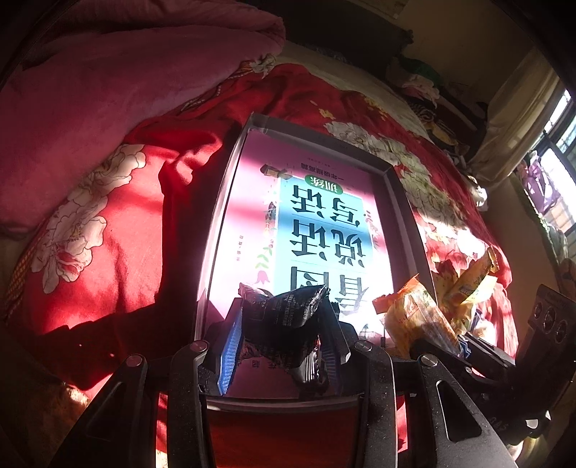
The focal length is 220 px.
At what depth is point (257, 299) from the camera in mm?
118

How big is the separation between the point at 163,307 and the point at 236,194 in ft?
0.408

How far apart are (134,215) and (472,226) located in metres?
0.640

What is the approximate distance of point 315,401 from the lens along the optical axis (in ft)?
0.415

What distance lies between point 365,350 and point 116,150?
11.54 inches

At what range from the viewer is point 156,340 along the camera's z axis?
0.406 ft

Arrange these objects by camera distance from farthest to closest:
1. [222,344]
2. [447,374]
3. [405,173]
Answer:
1. [405,173]
2. [222,344]
3. [447,374]

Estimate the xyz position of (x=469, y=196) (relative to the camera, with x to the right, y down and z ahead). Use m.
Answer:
(0.575, -0.128, 0.526)

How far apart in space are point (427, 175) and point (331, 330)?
0.489m

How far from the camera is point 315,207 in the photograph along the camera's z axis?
0.794ft

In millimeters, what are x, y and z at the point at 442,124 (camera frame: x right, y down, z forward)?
(1197, -875, 1276)

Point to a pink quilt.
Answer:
[106,82]

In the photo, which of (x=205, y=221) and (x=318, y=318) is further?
(x=205, y=221)

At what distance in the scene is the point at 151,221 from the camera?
0.578ft

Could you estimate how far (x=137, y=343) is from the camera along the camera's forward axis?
0.388 feet

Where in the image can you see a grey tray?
[399, 202]

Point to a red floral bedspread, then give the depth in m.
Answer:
[106,223], 0.157 m

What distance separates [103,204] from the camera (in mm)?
165

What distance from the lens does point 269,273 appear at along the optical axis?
0.183 metres

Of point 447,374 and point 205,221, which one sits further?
point 205,221

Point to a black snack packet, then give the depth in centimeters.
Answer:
[285,321], 10.8 centimeters

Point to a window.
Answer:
(554, 150)
